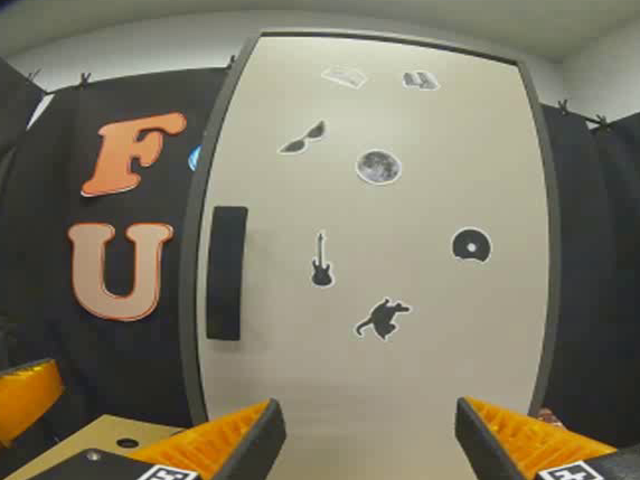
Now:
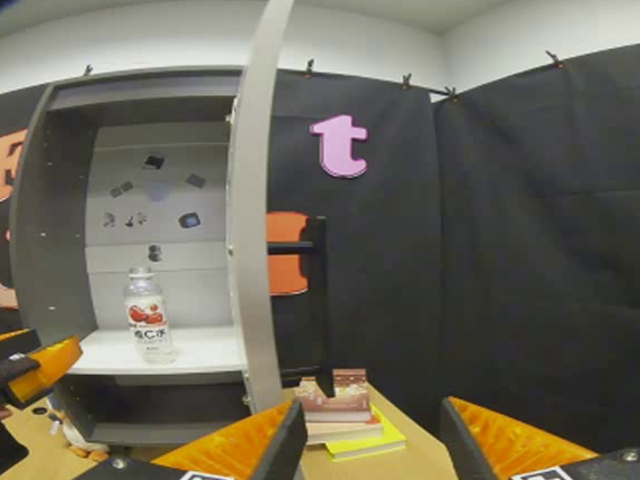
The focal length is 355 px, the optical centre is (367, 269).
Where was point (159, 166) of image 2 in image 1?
hidden
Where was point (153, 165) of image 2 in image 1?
hidden
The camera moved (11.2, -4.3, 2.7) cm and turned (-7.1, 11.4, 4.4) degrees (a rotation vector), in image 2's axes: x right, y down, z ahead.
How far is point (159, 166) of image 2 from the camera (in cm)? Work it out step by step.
In image 1: hidden, so can't triangulate
Estimated depth ~ 71.6 cm
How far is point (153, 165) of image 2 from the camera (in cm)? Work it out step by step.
In image 1: hidden, so can't triangulate
Estimated depth ~ 70.8 cm
